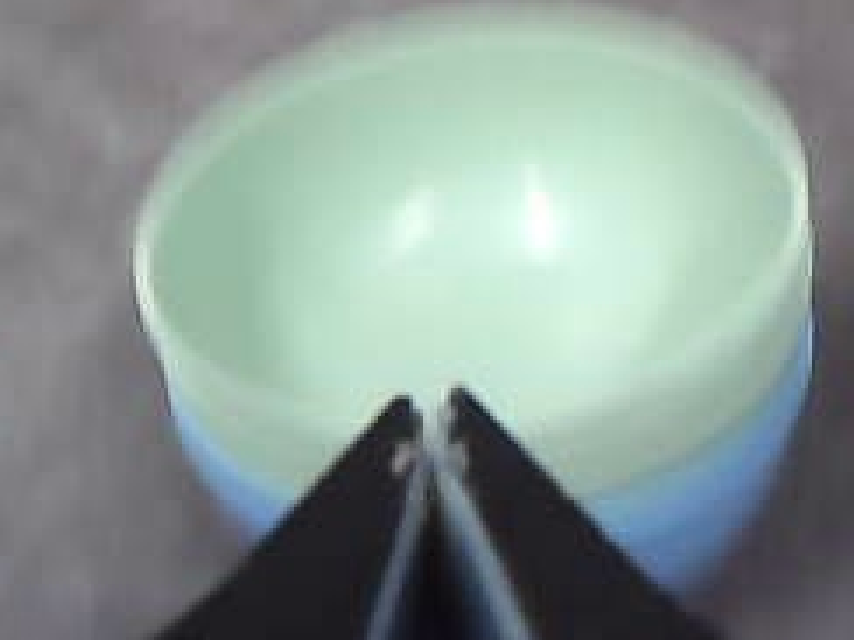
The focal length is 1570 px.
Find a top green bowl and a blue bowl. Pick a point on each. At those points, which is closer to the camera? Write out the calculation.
Top green bowl: pixel (477, 222), depth ≈ 39.0 cm
Blue bowl: pixel (719, 484), depth ≈ 28.9 cm
Compare the depths: 28.9 < 39.0
Closer: blue bowl
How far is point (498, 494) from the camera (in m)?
0.110
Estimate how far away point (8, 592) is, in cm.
35.8
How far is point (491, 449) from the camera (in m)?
0.118
